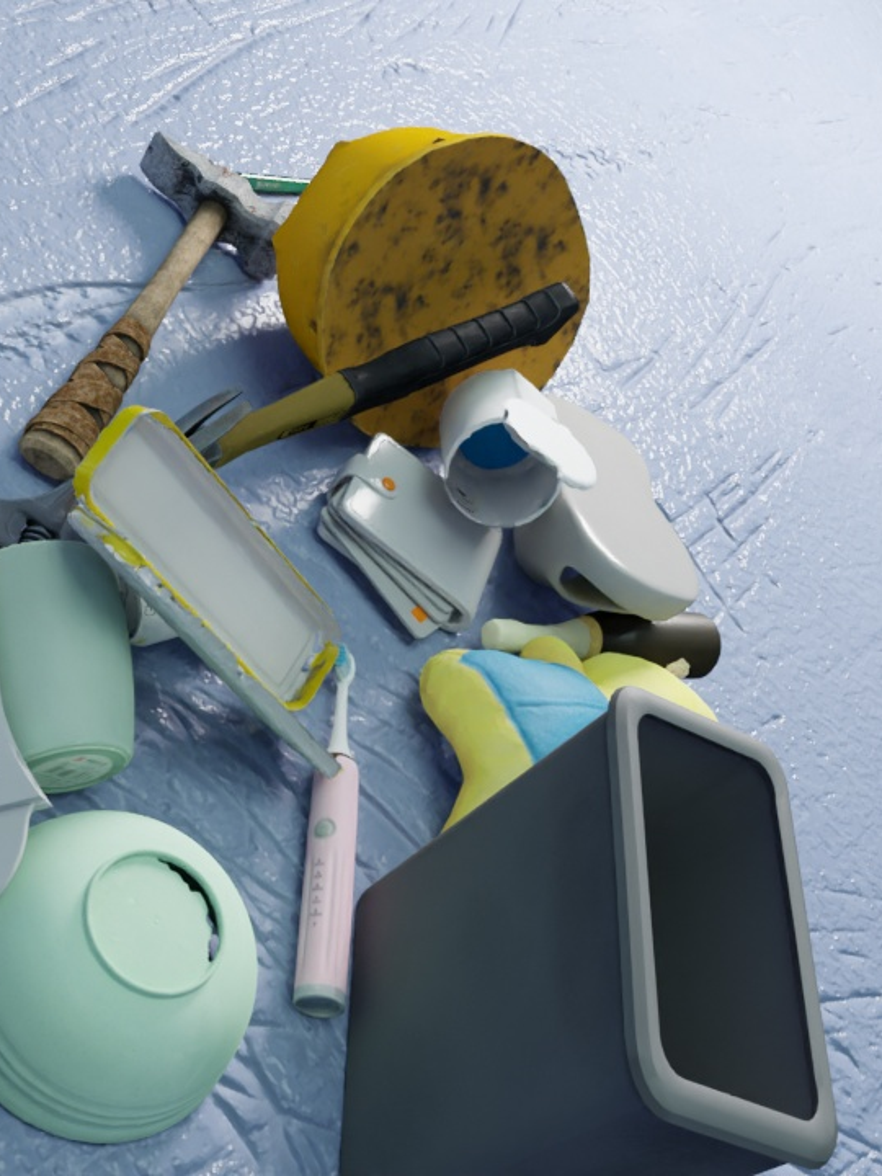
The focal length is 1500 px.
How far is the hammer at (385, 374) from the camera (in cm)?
88.8
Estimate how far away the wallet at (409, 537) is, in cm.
93.9
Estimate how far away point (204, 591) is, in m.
0.735
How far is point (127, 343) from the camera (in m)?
0.916
